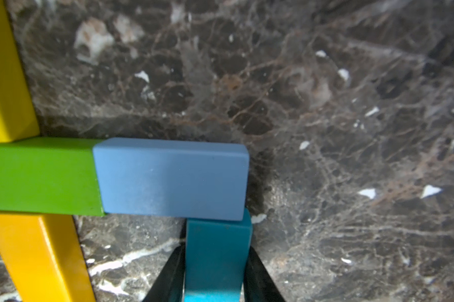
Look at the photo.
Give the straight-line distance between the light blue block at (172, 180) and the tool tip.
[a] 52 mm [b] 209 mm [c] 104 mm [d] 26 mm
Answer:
[a] 52 mm
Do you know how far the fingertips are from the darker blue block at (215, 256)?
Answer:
19 mm
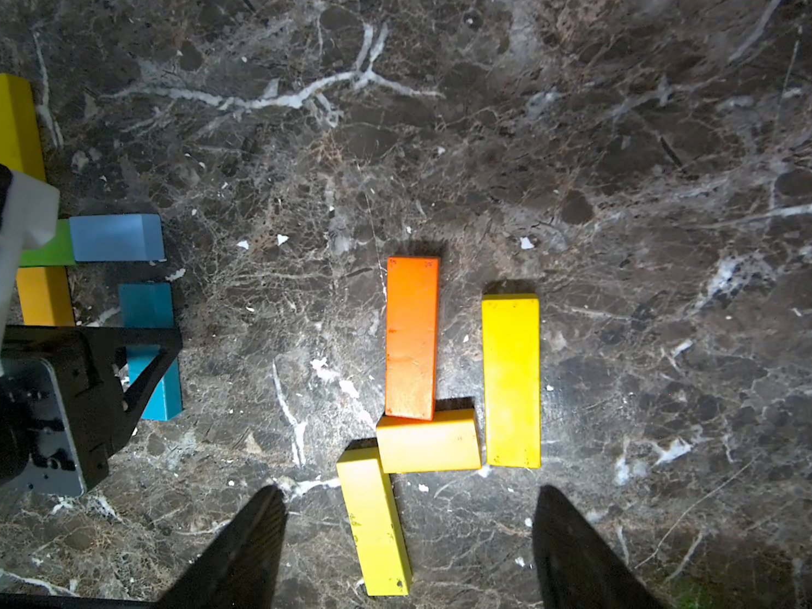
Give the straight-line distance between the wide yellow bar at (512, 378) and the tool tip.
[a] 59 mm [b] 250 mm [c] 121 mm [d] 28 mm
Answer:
[c] 121 mm
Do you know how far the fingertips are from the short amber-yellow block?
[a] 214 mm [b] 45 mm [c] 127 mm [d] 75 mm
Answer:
[c] 127 mm
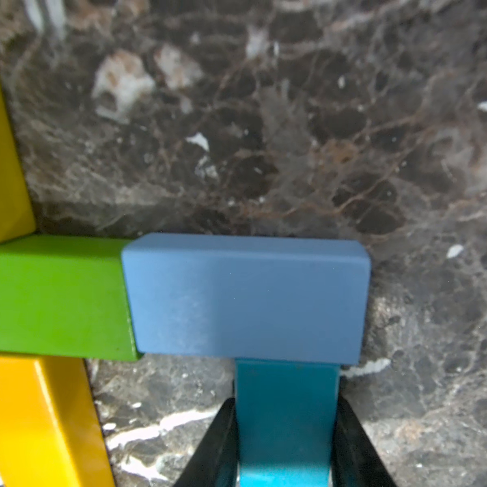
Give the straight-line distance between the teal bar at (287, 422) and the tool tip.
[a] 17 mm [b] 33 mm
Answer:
[a] 17 mm
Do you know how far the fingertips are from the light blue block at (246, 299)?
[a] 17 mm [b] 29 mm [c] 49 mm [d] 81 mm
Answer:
[c] 49 mm
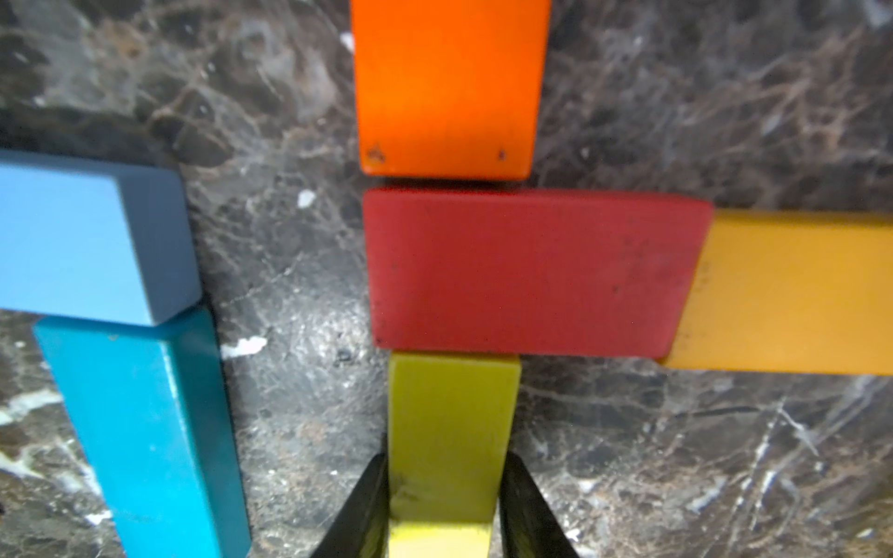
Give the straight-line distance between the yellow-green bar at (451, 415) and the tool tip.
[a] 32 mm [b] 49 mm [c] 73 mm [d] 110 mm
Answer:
[a] 32 mm
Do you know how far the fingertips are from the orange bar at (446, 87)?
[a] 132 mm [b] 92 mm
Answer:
[b] 92 mm
